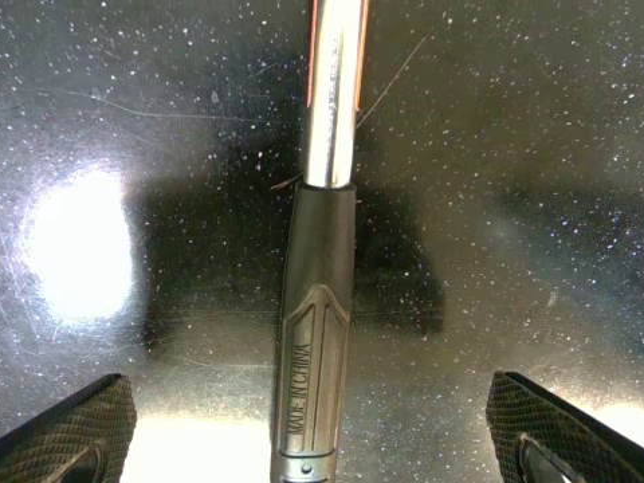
The camera depth at the dark table at (x=582, y=160) is 0.107 metres.
The range from the camera to the spot at (x=631, y=301) is 0.120 metres.
The distance between the camera and the spot at (x=19, y=57) comes out to 0.087 metres.
